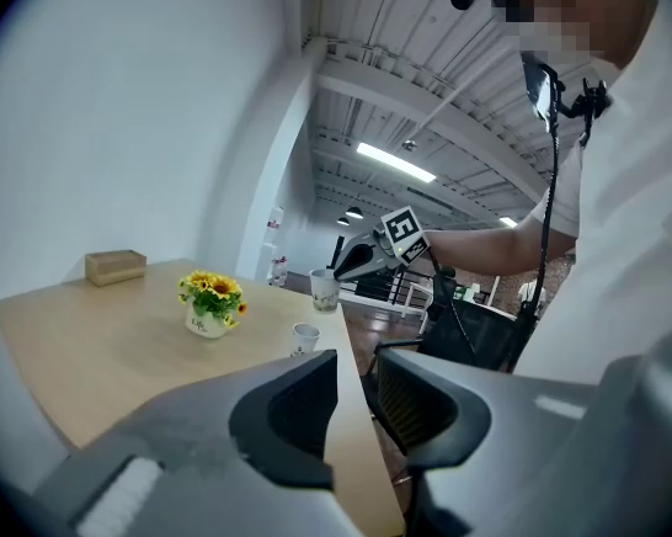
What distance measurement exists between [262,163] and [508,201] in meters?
4.07

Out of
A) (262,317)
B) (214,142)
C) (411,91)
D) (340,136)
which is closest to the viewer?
(262,317)

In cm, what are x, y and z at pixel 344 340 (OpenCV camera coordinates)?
(2.8, 26.9, 67.4)

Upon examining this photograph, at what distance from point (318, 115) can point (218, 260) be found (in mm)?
2404

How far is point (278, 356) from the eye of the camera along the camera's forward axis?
0.48 metres

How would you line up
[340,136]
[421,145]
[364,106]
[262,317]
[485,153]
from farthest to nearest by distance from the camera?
[340,136], [421,145], [364,106], [485,153], [262,317]

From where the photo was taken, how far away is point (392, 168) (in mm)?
3066

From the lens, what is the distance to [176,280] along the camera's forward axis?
67.8 cm

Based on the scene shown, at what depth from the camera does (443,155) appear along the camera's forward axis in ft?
7.25

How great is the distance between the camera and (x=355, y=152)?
2911 mm

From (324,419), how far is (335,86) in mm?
2235

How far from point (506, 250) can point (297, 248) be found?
4.18 meters

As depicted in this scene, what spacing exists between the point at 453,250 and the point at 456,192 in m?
3.92

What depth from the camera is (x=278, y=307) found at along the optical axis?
797 mm

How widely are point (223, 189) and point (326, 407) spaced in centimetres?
147.6

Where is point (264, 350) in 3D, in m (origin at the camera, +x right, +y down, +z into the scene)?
(-0.201, 0.229, 0.487)

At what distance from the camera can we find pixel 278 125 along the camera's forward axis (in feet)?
3.69

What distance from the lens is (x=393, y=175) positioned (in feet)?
10.23

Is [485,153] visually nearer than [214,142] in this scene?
No

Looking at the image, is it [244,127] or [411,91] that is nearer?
[244,127]

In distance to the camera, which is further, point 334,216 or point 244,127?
point 334,216

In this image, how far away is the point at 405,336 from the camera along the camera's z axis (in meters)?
2.92

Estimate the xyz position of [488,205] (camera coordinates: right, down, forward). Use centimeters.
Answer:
(318.0, -129.4, 304.5)
